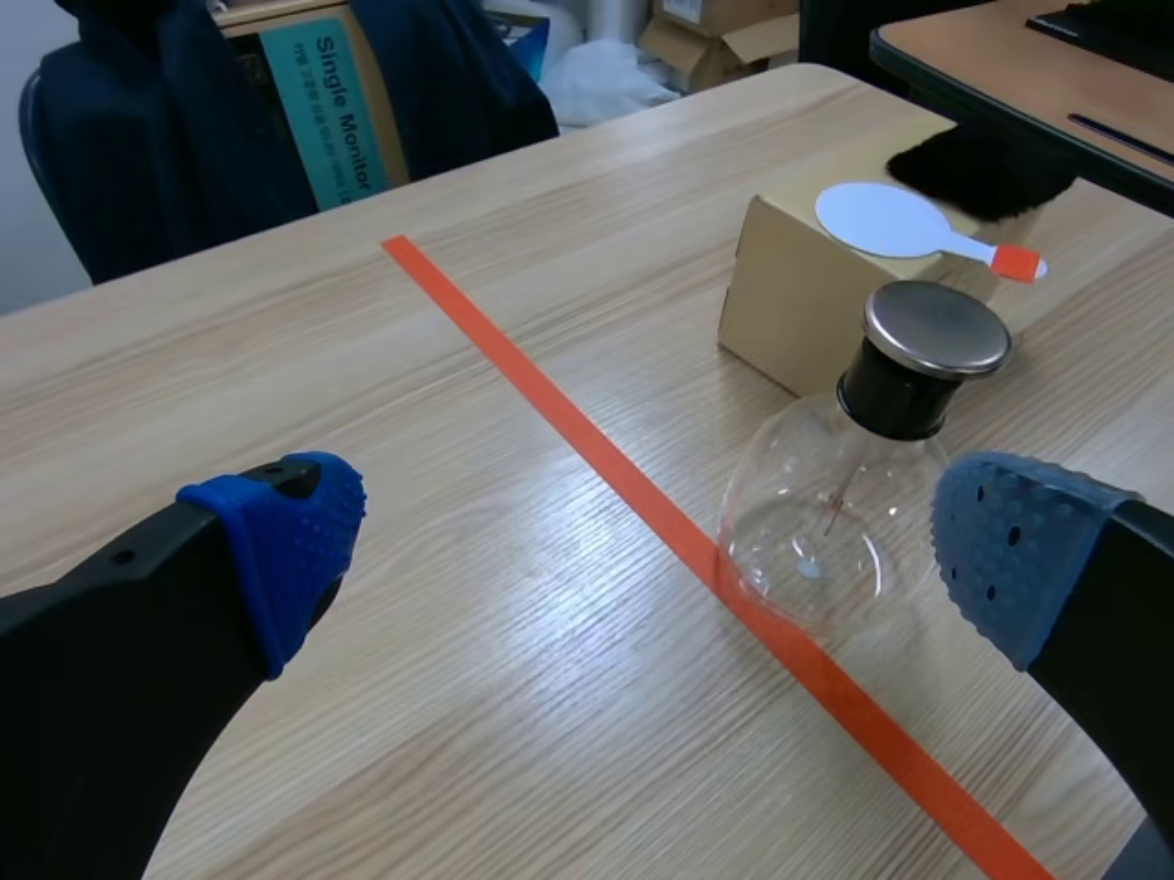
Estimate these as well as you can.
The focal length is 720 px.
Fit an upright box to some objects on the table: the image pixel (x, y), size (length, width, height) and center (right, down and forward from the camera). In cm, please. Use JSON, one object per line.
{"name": "round glass bottle", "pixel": [826, 516], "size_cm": [9.9, 5.1, 15.5], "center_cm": [11.1, 1.9, 28.8]}

